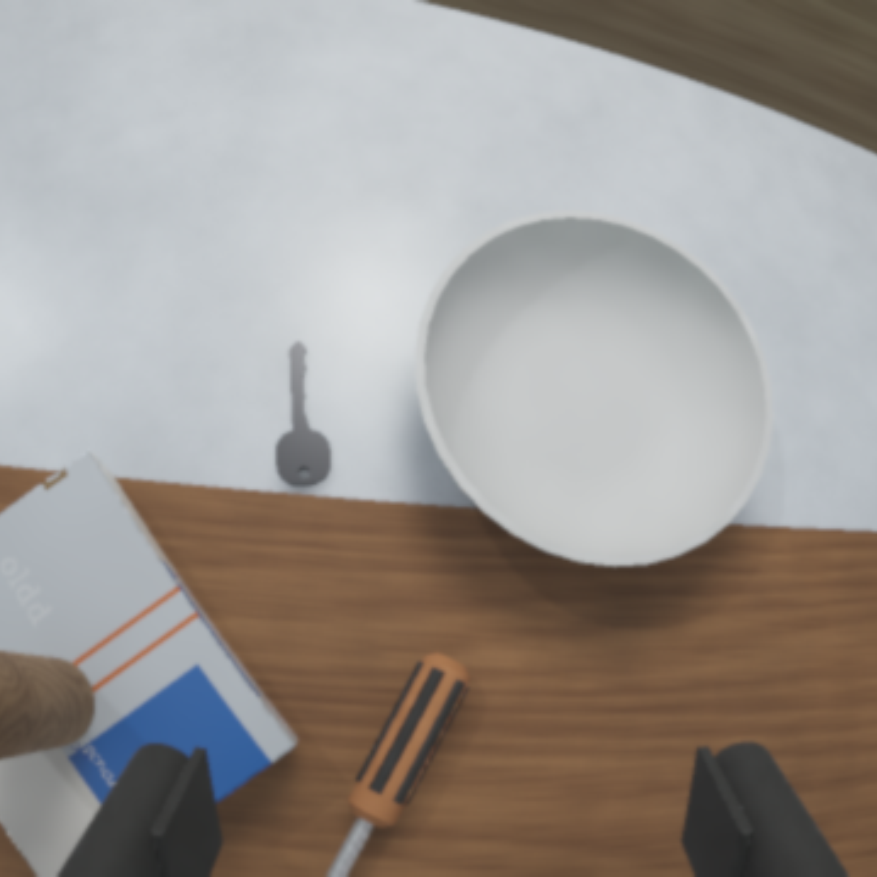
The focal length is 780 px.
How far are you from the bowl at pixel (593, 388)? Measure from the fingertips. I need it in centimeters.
Approximately 19.3 cm.
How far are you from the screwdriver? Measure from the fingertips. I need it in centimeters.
Approximately 11.0 cm.
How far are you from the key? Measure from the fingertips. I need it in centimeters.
Approximately 16.6 cm.
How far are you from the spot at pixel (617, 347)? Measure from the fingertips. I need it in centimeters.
Approximately 21.0 cm.
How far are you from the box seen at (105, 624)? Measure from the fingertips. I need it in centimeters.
Approximately 13.6 cm.
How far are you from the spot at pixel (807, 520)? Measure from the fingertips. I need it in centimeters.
Approximately 22.7 cm.
